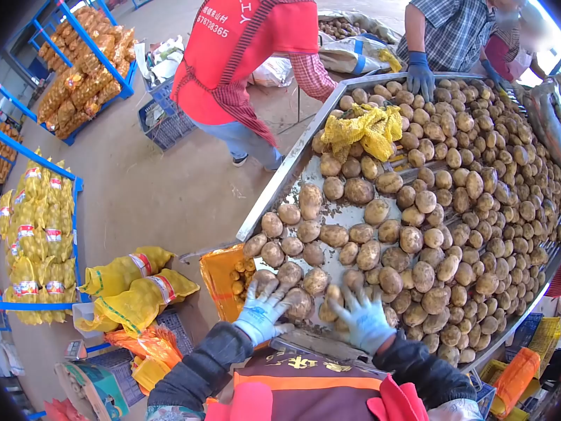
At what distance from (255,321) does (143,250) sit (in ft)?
3.64

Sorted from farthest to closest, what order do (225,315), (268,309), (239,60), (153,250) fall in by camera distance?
1. (153,250)
2. (225,315)
3. (239,60)
4. (268,309)

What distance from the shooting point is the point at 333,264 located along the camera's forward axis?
1.701 ft

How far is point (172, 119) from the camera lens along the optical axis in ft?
4.27

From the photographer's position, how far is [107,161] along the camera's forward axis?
5.037 ft

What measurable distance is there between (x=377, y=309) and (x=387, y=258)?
127mm

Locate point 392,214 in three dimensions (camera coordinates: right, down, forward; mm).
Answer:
(297, 10, 520)

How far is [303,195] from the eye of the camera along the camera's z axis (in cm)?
51.4

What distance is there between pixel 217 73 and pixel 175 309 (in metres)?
1.37

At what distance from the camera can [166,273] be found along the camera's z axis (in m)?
1.13

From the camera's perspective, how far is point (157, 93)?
100.5cm

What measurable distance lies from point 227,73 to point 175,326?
137.4 centimetres

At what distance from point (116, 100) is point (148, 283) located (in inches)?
87.48

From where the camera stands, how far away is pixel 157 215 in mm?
1421

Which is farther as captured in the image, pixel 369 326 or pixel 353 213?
pixel 353 213

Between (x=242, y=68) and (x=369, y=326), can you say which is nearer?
(x=369, y=326)

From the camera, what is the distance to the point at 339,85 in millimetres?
571

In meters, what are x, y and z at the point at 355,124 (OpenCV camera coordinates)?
(0.176, -0.204, 0.460)

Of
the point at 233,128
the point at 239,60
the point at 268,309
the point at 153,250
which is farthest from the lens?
the point at 153,250

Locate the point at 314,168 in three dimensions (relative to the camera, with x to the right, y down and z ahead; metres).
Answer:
(0.093, -0.115, 0.577)

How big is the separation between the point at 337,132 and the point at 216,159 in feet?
3.78

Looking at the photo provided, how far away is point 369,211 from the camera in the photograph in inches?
19.24

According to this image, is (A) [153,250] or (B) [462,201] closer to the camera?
(B) [462,201]
